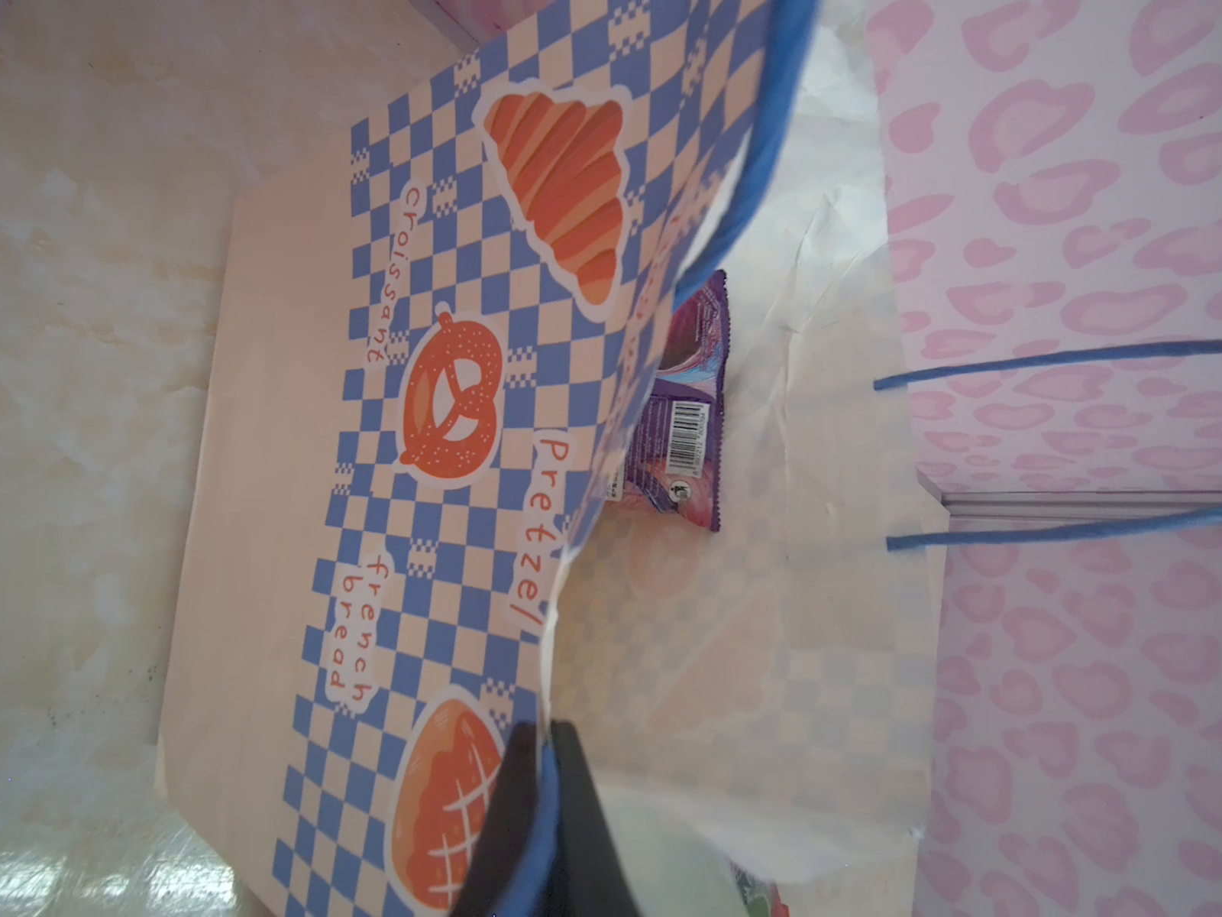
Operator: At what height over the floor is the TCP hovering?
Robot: about 246 mm
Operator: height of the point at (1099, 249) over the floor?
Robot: about 238 mm
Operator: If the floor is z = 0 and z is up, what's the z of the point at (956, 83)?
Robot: about 210 mm
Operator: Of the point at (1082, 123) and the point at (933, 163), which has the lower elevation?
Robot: the point at (933, 163)
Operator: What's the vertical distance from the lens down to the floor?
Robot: about 329 mm
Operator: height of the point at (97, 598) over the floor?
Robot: about 0 mm
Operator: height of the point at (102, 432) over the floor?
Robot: about 0 mm
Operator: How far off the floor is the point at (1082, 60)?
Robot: about 262 mm
